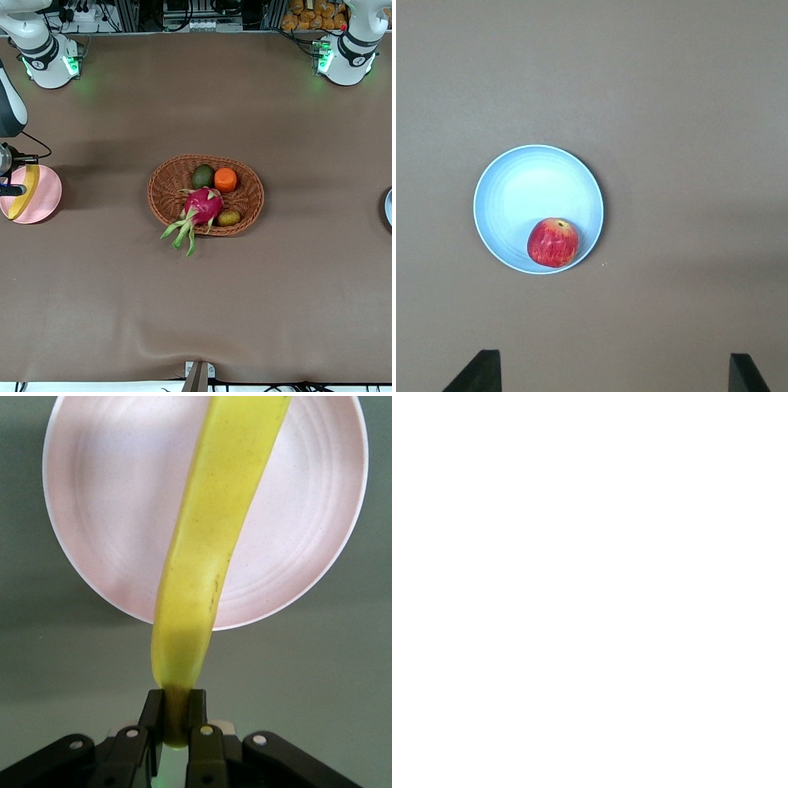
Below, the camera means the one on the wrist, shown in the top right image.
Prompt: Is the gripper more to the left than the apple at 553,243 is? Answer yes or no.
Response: No.

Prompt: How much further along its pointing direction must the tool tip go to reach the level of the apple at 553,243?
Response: Roughly 39.3 centimeters.

